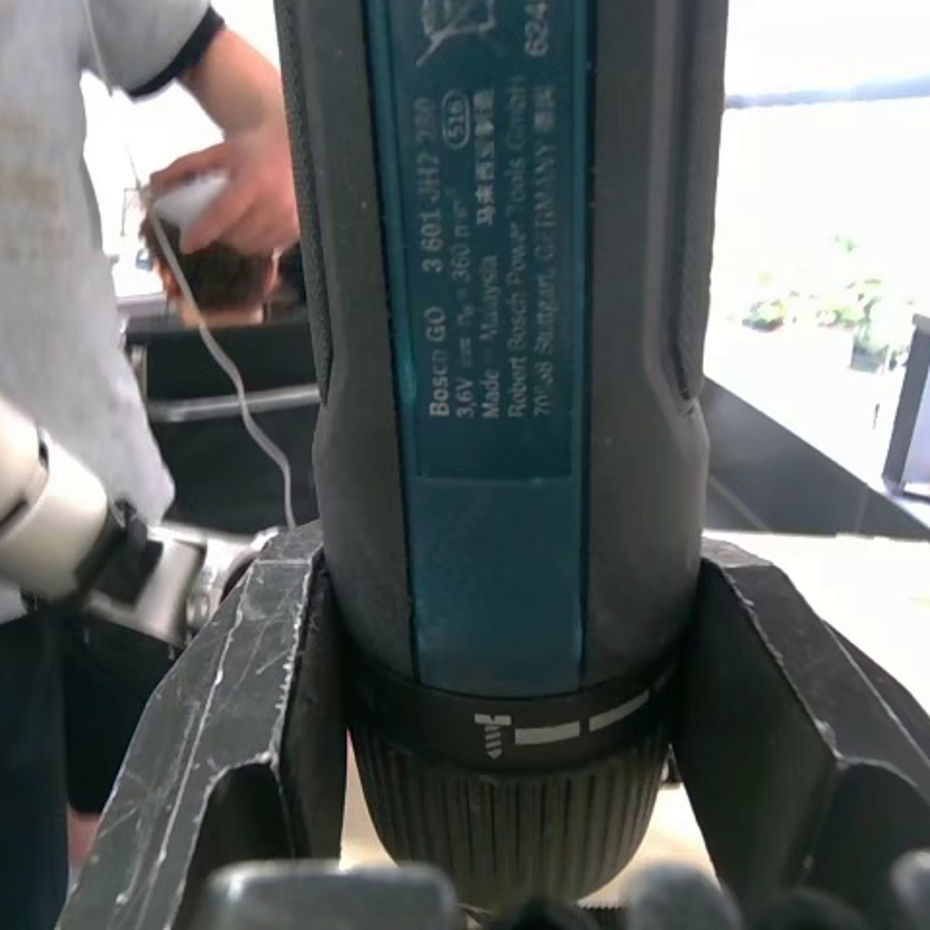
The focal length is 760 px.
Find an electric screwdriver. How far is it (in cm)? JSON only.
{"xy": [510, 155], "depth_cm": 5.7}
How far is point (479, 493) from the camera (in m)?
0.064
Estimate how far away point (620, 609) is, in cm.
6.9
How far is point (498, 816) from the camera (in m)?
0.076
